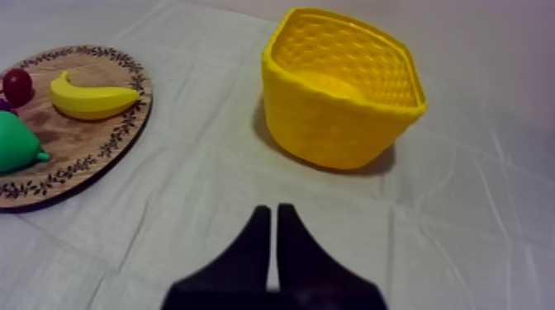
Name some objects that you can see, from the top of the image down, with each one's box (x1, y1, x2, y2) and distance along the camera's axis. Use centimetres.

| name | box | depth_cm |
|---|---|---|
| yellow basket | [263, 8, 426, 169] | 46.9 |
| round wooden board | [0, 45, 152, 212] | 29.2 |
| red toy cherry | [2, 69, 35, 108] | 30.5 |
| yellow toy banana | [50, 71, 140, 120] | 30.5 |
| green toy pear | [0, 110, 50, 173] | 24.6 |

